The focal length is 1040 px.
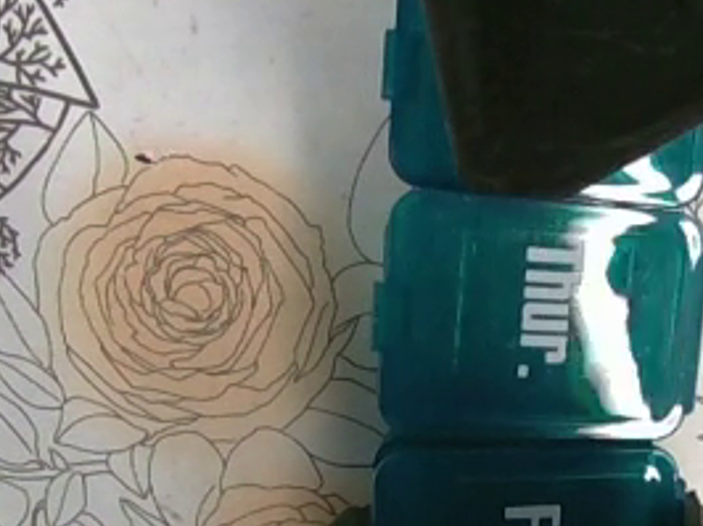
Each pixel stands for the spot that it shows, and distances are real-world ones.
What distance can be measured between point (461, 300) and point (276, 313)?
37 millimetres

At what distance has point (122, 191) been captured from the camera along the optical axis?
15.1 centimetres

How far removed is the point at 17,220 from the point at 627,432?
87 millimetres

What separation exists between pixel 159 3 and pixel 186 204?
26 mm

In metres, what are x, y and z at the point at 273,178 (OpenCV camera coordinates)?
(-0.010, -0.011, 0.149)

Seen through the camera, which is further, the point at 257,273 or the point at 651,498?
the point at 257,273

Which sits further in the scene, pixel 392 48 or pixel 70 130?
pixel 70 130

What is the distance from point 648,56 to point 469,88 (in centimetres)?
1.7

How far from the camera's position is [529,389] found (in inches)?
4.81

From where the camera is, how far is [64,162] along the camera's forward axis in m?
0.151

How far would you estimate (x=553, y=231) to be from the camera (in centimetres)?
12.1

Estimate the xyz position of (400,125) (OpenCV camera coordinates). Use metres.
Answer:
(0.006, -0.016, 0.124)

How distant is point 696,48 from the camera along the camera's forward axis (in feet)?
0.292

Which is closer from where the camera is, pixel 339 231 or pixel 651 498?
pixel 651 498

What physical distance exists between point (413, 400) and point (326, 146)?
0.137 feet

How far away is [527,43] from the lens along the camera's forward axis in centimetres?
9.4

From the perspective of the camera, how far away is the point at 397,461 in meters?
0.122

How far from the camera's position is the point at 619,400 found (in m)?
0.123

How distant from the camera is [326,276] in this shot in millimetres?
149

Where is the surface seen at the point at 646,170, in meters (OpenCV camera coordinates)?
(0.035, -0.011, 0.122)
